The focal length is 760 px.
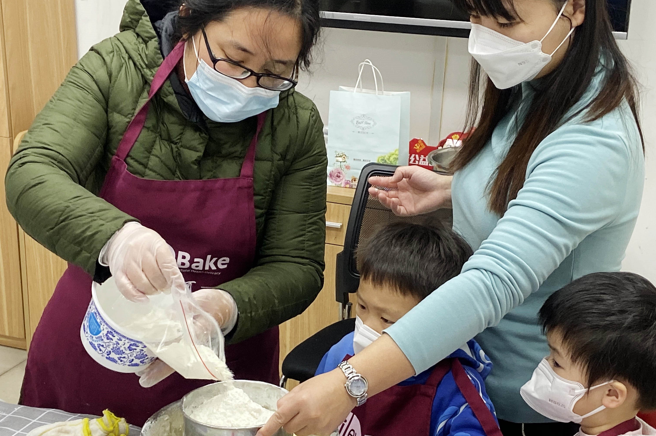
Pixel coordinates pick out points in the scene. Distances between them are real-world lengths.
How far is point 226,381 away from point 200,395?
0.04 meters

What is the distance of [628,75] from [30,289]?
8.40 ft

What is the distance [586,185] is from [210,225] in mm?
678

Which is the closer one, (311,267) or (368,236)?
(311,267)

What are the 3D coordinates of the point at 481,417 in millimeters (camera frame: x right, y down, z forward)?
(239, 309, 1172)

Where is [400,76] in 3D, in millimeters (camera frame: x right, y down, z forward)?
(265, -520, 2789)

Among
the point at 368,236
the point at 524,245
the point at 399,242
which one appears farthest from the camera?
the point at 368,236

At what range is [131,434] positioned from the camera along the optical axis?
4.06 feet

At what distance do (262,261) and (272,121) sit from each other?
271 millimetres

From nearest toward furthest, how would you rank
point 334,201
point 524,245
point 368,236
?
point 524,245
point 368,236
point 334,201

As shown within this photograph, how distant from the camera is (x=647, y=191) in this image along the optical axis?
261cm

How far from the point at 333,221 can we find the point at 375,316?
131 centimetres

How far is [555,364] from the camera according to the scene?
3.85ft

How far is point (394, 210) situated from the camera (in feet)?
5.09

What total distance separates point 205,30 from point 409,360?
668 millimetres

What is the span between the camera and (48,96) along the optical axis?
3071 mm

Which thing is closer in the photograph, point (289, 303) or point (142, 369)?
point (142, 369)

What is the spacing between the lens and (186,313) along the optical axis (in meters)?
1.04

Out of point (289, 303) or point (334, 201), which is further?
point (334, 201)

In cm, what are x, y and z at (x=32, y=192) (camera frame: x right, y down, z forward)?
(-46, -4, 119)

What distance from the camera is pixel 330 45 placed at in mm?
2836

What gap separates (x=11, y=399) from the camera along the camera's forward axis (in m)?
2.82

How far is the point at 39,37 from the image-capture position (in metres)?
2.97
